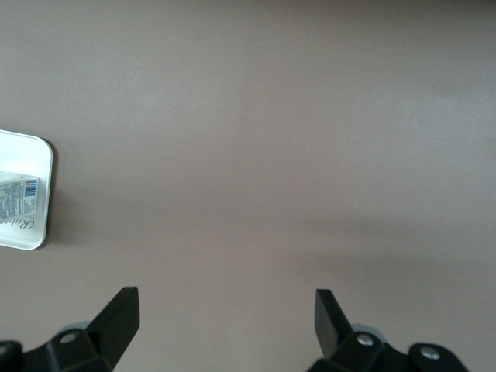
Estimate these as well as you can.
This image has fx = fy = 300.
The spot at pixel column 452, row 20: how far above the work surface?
0.000 meters
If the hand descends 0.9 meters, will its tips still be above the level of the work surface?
no
